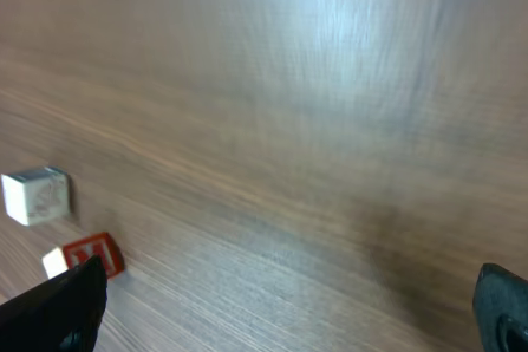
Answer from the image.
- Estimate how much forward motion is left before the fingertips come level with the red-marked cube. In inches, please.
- Estimated 4.1 inches.
